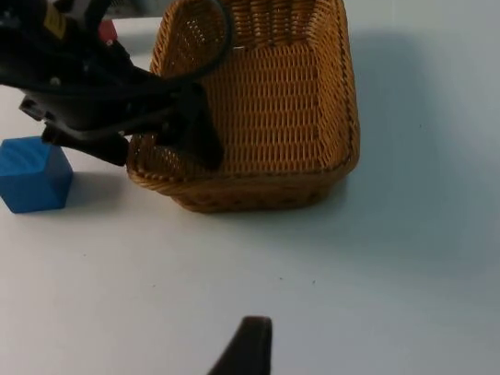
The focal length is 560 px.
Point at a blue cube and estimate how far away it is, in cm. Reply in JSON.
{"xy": [33, 174], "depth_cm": 50.0}
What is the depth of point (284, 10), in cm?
65.6
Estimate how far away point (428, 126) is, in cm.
57.6
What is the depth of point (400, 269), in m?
0.465
